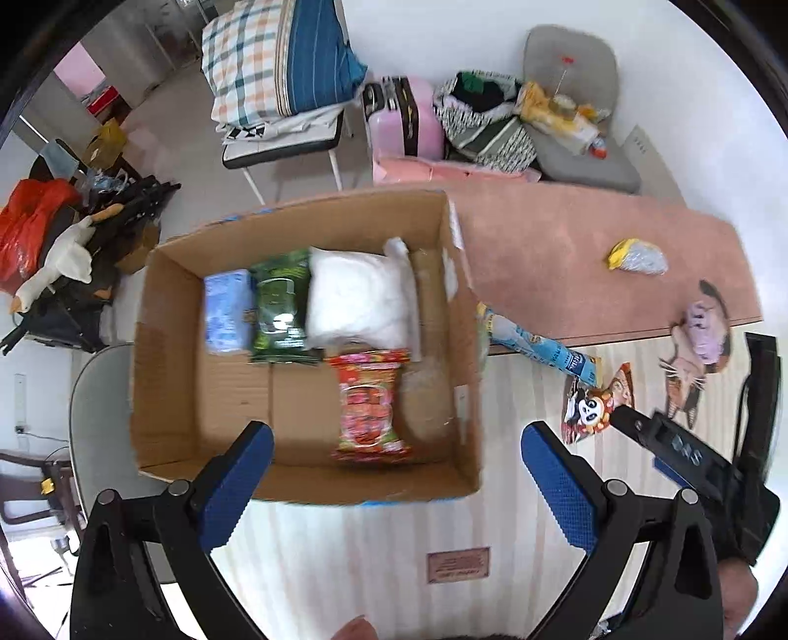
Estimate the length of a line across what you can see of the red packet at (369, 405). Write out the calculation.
Physical size ≈ 10.7 cm
Edge pixels: (368, 351), (372, 461)
Apparent size = sqrt((372 - 368)^2 + (461 - 351)^2) = 110 px
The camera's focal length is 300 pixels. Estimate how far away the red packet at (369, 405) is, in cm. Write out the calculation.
Depth = focal length * physical size / apparent size = 300 * 10.7 / 110 = 29.2 cm
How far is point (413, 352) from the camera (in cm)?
29.6
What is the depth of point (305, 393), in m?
0.321
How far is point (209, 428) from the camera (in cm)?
31.3
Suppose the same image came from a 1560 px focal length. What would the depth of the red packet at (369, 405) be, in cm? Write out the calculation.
Depth = focal length * physical size / apparent size = 1560 * 10.7 / 110 = 151.7 cm
